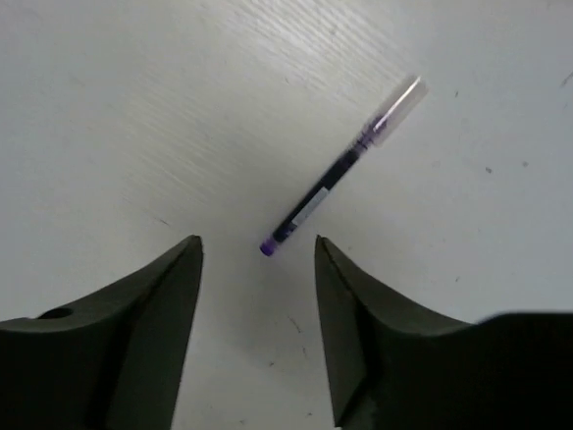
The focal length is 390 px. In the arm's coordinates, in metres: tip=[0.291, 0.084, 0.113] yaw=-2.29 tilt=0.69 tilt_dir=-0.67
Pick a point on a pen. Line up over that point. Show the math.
Pen: at (412, 90)
Going straight down, the gripper lands at: (270, 197)
Offset right in the image ≈ 0.084 m
Offset up in the image ≈ 0.066 m
Image right, in the arm's axes = (cos(yaw), sin(yaw)) = (cos(-2.29), sin(-2.29)) = (-0.659, -0.752)
Image up, in the arm's axes = (-sin(yaw), cos(yaw)) = (0.752, -0.659)
Move = offset right * image right + offset up * image up = 0.084 * (-0.659, -0.752) + 0.066 * (0.752, -0.659) = (-0.006, -0.107) m
New position = tip + move = (0.291, 0.084) + (-0.006, -0.107) = (0.285, -0.023) m
Distance to move = sqrt((-0.006)^2 + (-0.107)^2) = 0.107 m
Already lined up (within 0.02 m)? 0.107 >= 0.02, so no
